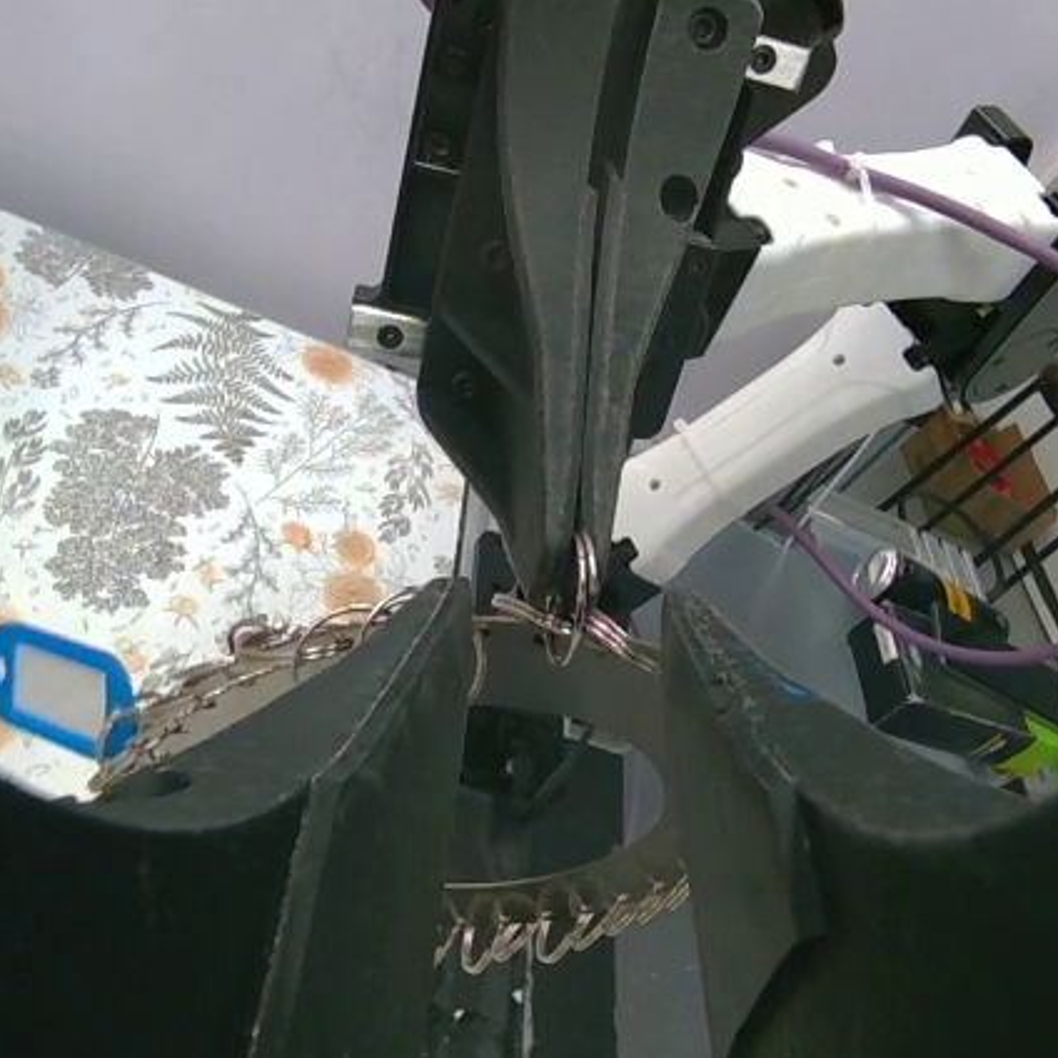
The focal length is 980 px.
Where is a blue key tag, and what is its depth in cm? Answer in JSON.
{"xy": [56, 687], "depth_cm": 49.8}
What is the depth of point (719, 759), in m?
0.089
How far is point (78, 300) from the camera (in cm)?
67.6
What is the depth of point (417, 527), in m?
0.695
